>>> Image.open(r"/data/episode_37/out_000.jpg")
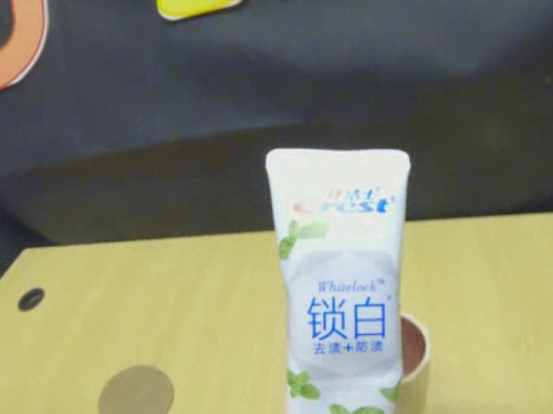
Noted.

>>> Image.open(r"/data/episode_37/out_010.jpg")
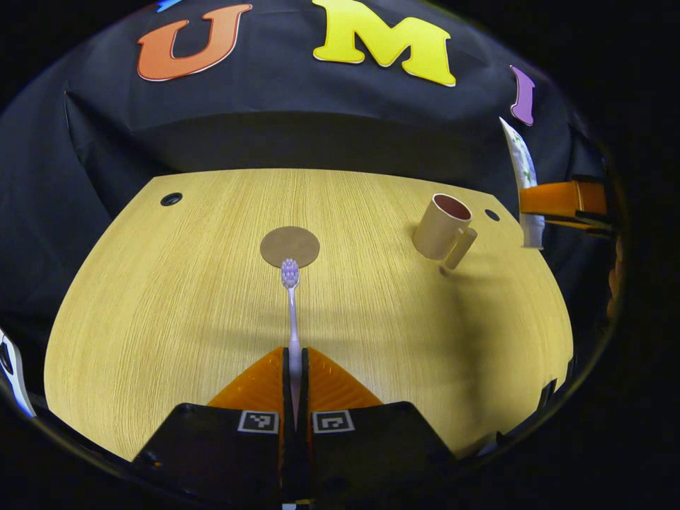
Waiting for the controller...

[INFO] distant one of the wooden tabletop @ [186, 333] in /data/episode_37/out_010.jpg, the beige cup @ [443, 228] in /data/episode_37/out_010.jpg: the beige cup
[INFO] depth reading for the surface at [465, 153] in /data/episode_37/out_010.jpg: 54 centimetres
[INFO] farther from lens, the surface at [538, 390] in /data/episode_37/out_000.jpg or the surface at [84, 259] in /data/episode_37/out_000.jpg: the surface at [84, 259] in /data/episode_37/out_000.jpg
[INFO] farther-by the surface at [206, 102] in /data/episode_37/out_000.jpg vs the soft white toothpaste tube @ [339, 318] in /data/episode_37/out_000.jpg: 43 centimetres
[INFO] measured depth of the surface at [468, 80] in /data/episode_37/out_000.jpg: 45 centimetres
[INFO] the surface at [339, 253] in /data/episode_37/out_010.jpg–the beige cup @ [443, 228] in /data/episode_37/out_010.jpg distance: 17 centimetres
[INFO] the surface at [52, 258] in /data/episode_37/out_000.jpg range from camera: 70 centimetres
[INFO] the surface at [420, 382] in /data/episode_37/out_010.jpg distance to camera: 23 centimetres
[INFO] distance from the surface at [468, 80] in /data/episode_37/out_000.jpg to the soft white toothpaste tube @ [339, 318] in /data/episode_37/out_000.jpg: 44 centimetres
